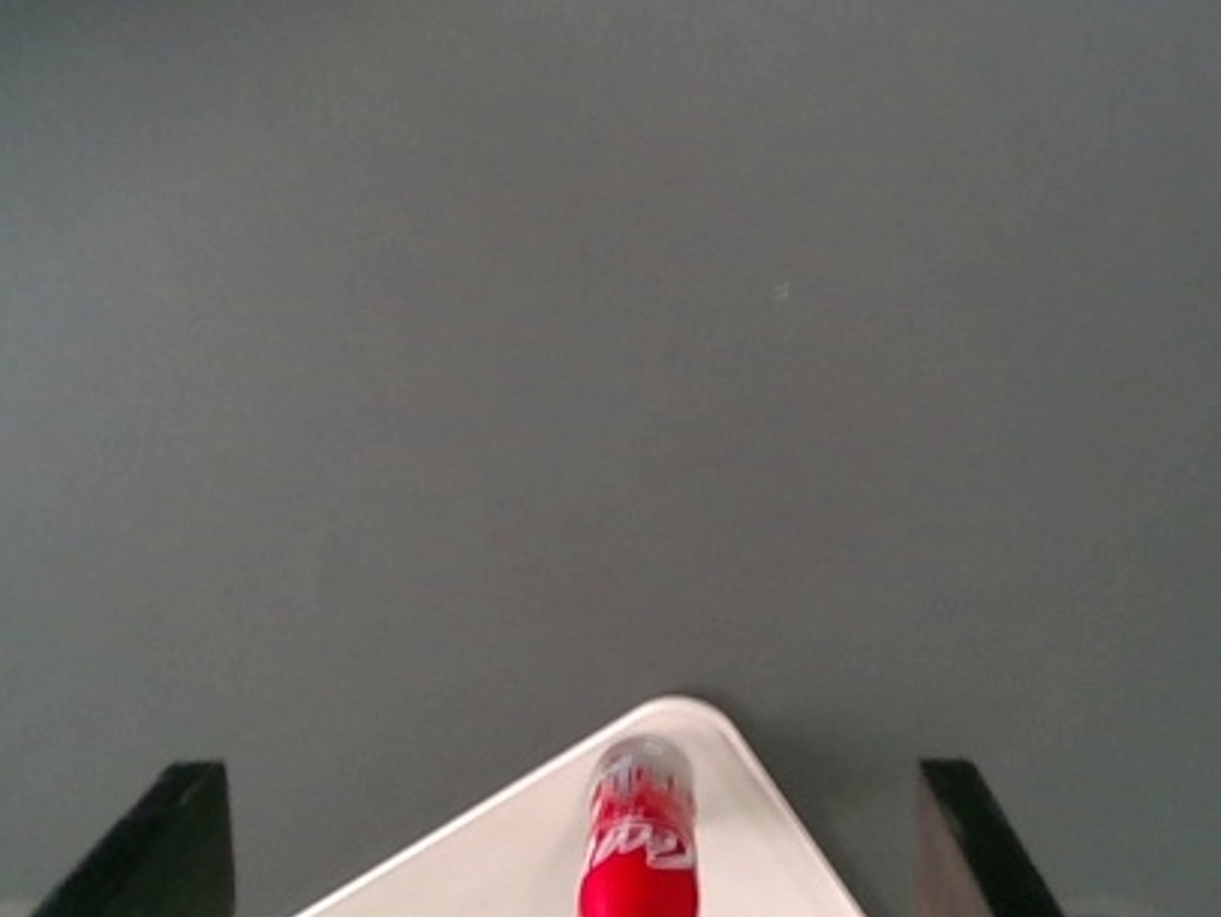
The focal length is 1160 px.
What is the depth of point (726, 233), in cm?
53.0
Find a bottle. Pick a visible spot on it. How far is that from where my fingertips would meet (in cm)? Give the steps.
Where the fingertips would meet: at (560, 781), depth ≈ 15.5 cm
Bottle: at (636, 891), depth ≈ 43.9 cm
Ahead = object depth - fingertip depth = 43.9 - 15.5 = 28.4 cm
Right of the fingertips ≈ 1.1 cm
Down from the fingertips ≈ 14.0 cm
Distance = √(ahead² + right² + down²) = √(28.4² + 1.1² + 14.0²) = 31.7 cm
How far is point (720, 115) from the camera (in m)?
0.52
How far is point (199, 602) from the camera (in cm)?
55.6
